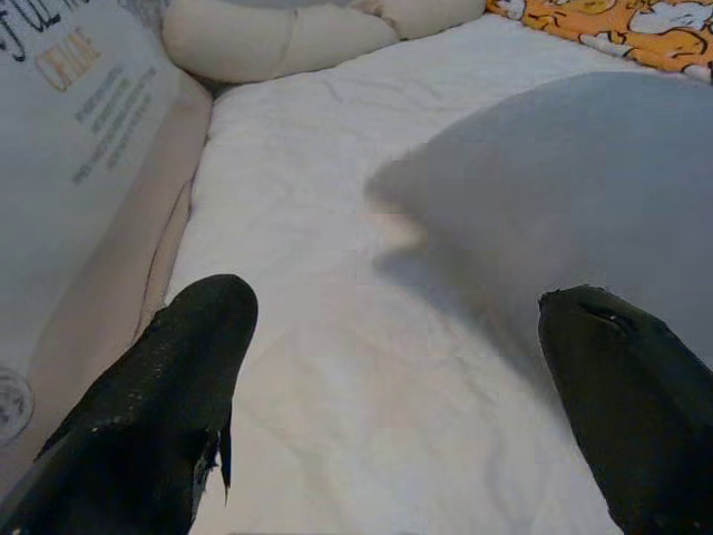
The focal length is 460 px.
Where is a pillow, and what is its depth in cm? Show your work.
Location: (224, 41)
Endpoints: (164, 38), (381, 47)
Size in the image = sqrt((381 - 164)^2 + (47 - 38)^2) = 217 px
True size ≈ 44.4 cm
Depth = focal length * true size / size in the image = 460 * 44.4 / 217 = 94.1 cm
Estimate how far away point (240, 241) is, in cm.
52.7
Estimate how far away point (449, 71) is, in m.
0.82
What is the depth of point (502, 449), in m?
0.29
